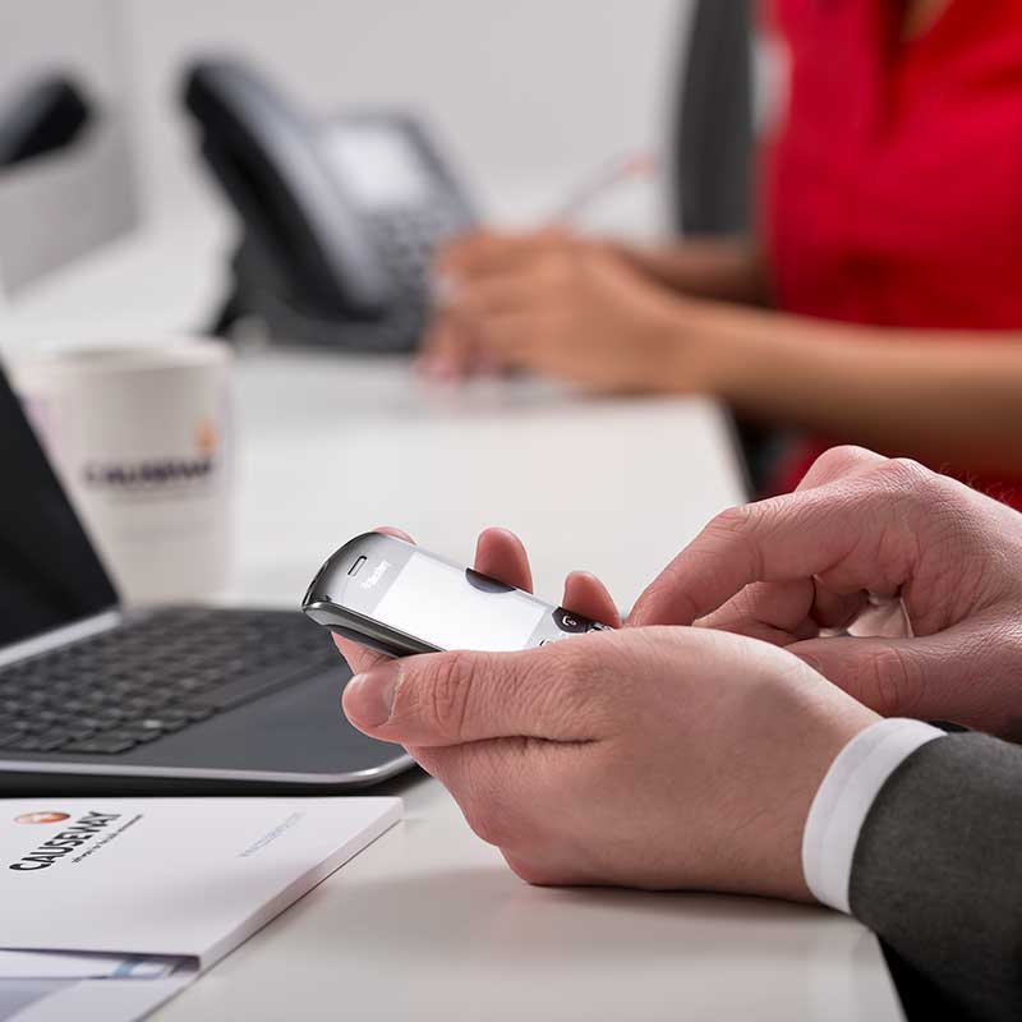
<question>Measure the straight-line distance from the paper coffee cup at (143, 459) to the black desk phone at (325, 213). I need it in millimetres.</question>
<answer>Approximately 654 millimetres.</answer>
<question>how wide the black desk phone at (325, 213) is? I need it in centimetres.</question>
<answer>Something like 18.1 centimetres.</answer>
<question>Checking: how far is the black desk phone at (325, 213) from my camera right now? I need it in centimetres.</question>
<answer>152.1 centimetres, roughly.</answer>
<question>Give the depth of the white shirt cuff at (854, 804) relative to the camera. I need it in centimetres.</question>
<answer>Somewhere near 57.3 centimetres.</answer>
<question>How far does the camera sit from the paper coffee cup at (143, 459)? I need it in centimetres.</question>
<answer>About 88.9 centimetres.</answer>
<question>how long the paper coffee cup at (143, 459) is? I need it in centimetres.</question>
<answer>Approximately 9.7 centimetres.</answer>
